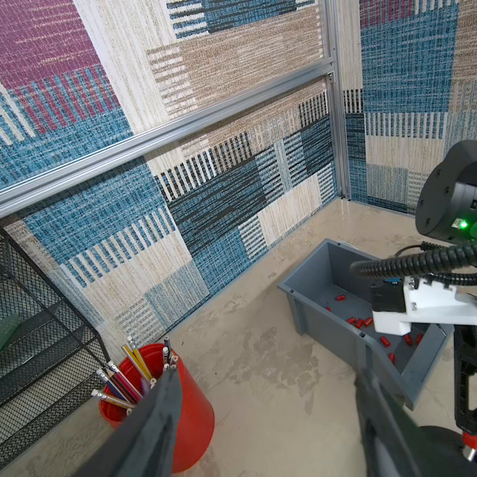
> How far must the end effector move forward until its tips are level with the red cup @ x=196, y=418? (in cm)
16.8
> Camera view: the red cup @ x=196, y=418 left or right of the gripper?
left
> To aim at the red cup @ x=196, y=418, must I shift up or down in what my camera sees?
down
